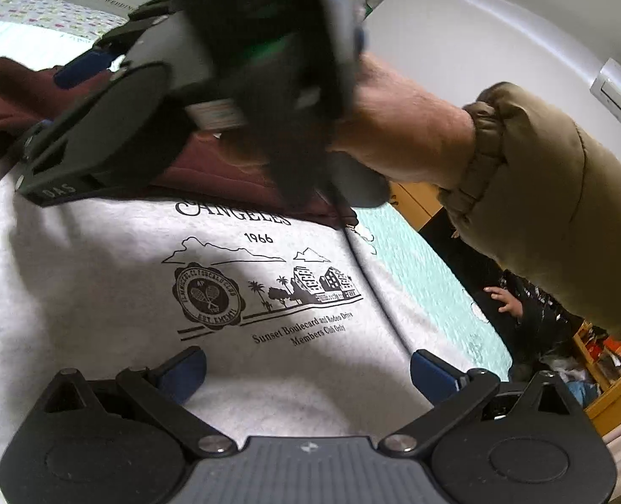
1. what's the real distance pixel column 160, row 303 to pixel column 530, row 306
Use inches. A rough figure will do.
roughly 37 inches
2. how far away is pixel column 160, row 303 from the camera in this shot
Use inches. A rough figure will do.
roughly 6 inches
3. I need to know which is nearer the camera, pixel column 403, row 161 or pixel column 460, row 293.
pixel column 403, row 161
